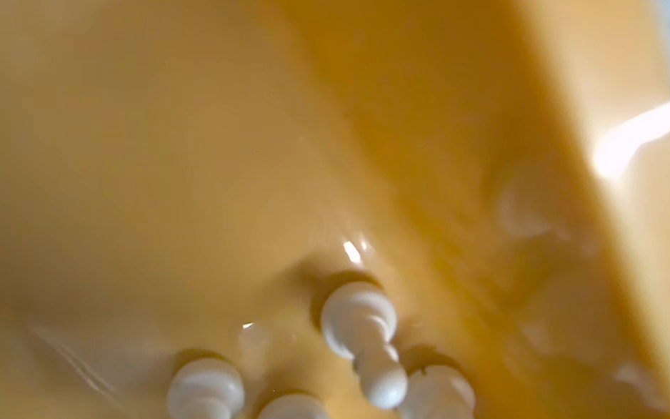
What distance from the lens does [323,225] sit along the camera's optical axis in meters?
0.093

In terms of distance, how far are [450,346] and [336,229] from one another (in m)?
0.039

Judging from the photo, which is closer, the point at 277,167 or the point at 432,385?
the point at 277,167

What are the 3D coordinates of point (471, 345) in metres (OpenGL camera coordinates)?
(0.030, -0.028, -0.108)

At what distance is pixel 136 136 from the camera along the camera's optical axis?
8.1 cm

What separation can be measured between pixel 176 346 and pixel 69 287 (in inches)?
0.92

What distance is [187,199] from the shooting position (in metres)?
0.086

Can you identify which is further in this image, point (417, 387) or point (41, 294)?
point (417, 387)

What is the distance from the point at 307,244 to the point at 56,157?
4.7 centimetres

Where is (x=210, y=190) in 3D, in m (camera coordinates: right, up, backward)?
(-0.023, 0.003, -0.086)

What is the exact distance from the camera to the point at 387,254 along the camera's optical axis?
0.322 ft

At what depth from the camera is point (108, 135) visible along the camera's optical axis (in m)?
0.080

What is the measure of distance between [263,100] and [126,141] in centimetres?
2.4

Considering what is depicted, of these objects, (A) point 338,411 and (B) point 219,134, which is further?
(A) point 338,411

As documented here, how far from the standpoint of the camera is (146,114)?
7.9 centimetres

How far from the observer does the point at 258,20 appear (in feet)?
0.253

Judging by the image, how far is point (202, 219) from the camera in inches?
3.47

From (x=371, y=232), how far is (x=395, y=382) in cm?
2.7

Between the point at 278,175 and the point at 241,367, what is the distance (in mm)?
41

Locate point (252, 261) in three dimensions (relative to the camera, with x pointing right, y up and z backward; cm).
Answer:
(-1.6, -1.0, -9.3)

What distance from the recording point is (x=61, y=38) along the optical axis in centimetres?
7.3
